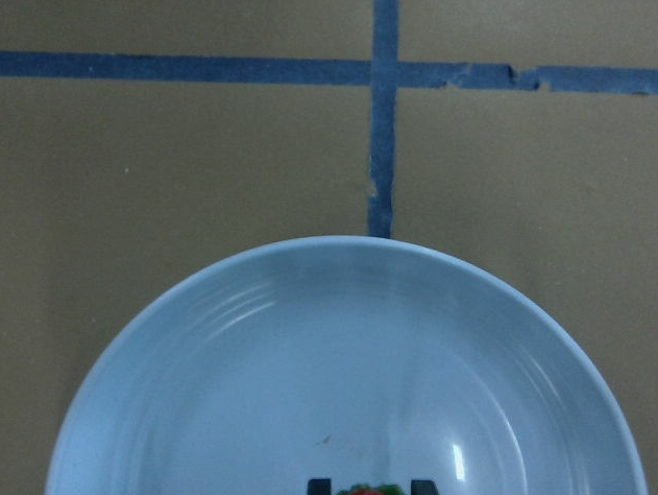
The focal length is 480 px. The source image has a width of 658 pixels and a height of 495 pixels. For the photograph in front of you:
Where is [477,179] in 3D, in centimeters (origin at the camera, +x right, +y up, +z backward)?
(5.6, 2.6, -18.1)

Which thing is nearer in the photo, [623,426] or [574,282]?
[623,426]

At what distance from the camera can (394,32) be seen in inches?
7.16

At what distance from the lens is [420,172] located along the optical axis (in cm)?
18.1

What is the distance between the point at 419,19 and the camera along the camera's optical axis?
182mm

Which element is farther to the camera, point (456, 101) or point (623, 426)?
point (456, 101)

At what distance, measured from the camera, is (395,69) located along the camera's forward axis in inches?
7.15

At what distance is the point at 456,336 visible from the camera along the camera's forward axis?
0.176 m

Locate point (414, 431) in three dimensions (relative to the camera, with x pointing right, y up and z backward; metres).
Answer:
(0.032, -0.068, -0.178)

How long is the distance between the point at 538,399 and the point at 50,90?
0.214 metres

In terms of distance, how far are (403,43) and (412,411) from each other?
0.452ft

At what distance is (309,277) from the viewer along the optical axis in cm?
16.9

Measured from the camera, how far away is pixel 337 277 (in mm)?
170

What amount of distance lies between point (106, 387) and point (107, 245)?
5.3 cm

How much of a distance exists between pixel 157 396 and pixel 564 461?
0.146 m

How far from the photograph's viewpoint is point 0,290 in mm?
184

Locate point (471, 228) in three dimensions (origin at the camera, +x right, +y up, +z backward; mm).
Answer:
(54, 7, -181)

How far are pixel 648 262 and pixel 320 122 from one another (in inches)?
5.26

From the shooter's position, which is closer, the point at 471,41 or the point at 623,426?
the point at 623,426

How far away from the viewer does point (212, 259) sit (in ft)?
0.599

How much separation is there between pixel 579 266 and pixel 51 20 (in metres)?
0.221
